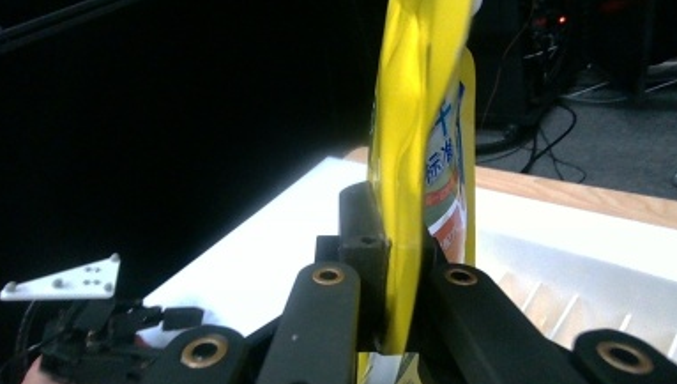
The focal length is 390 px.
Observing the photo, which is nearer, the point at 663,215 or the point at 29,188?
the point at 663,215

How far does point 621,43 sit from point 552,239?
63.64 inches

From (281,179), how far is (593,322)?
3.873 feet

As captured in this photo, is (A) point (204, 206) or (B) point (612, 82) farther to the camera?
(B) point (612, 82)

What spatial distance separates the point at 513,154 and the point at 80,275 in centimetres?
156.7

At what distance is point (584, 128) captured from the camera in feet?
5.126

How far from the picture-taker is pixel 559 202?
0.430m

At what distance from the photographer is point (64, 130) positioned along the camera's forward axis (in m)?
0.895

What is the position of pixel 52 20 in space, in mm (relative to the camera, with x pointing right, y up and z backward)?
(-655, 393, -870)

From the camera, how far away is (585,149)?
1.458 m

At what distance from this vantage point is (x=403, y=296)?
0.074 metres

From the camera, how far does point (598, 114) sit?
1.612 metres

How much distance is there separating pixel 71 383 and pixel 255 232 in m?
0.276

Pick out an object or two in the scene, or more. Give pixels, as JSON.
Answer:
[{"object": "pouch", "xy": [418, 119]}]

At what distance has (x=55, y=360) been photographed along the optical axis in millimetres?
305

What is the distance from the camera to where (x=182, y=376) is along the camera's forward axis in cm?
5.2

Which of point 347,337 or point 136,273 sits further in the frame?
point 136,273

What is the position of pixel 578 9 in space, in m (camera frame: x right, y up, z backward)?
(1.087, 0.824, -1.751)
